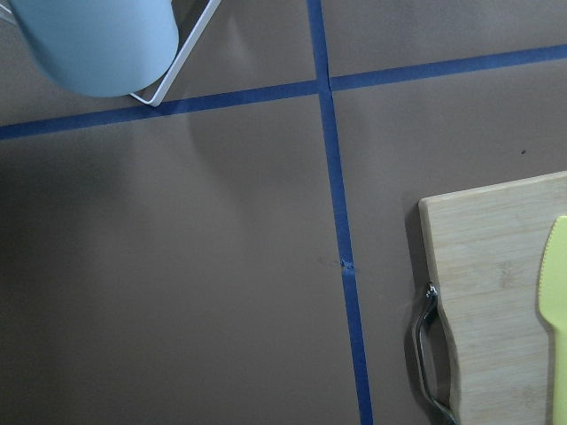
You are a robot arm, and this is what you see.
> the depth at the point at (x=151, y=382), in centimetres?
approx. 30.6 centimetres
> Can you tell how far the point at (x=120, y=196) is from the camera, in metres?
approx. 0.295 metres
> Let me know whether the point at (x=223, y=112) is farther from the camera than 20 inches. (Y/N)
N
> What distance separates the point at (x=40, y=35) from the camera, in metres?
approx. 0.170 metres
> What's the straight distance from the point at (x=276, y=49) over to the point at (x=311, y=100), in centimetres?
approx. 4.3 centimetres
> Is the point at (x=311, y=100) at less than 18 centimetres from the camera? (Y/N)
N
